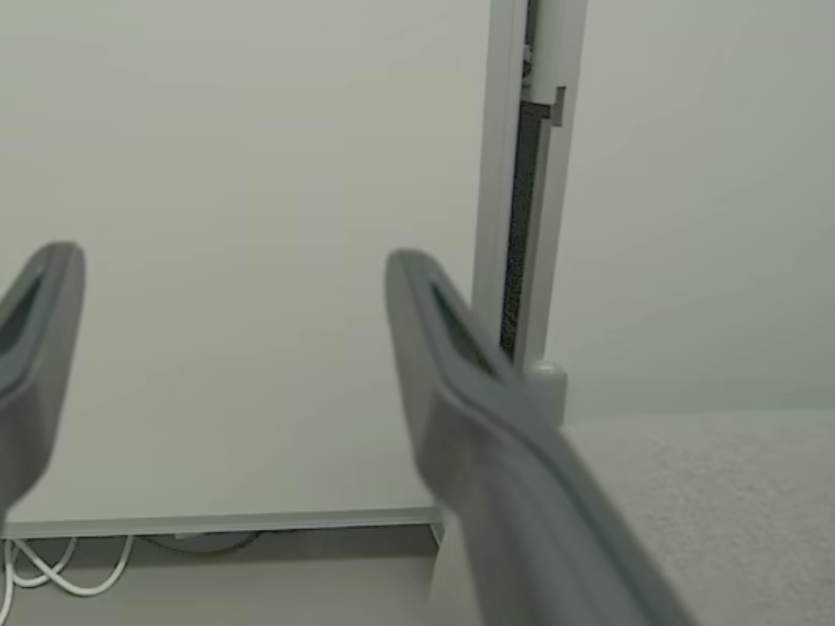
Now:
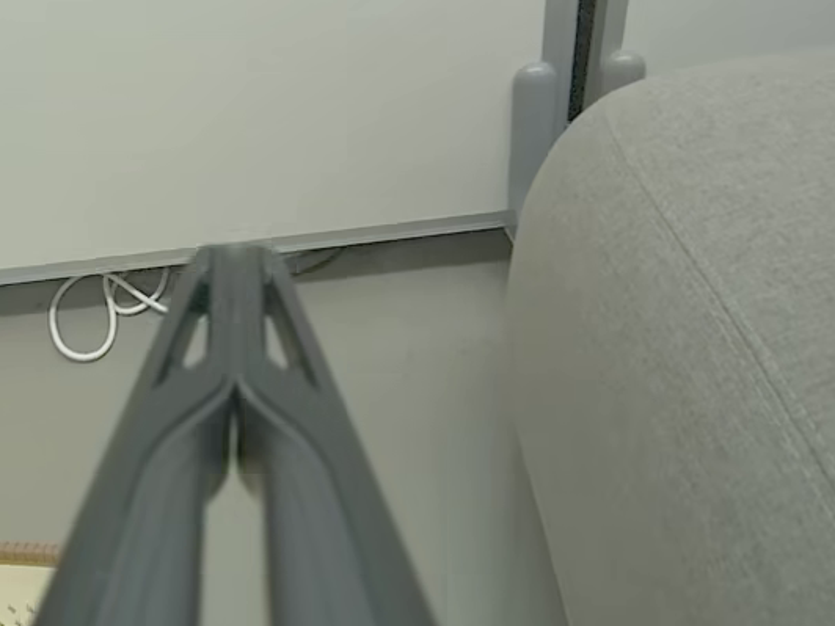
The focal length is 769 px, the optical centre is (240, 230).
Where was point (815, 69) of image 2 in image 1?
[716, 452]
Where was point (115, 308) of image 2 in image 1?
[14, 578]
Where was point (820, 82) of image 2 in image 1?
[721, 471]
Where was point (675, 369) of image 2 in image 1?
out of view
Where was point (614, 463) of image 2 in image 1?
out of view
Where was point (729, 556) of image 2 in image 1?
out of view
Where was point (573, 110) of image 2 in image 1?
hidden
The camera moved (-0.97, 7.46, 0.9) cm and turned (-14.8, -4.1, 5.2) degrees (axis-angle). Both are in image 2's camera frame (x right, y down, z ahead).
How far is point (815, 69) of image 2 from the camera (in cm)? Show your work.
In image 1: (716, 452)
Lens distortion: too large to triangulate
Estimated depth ~ 39.6 cm
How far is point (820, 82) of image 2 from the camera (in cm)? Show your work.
In image 1: (721, 471)
Lens distortion: too large to triangulate
Estimated depth ~ 37.9 cm
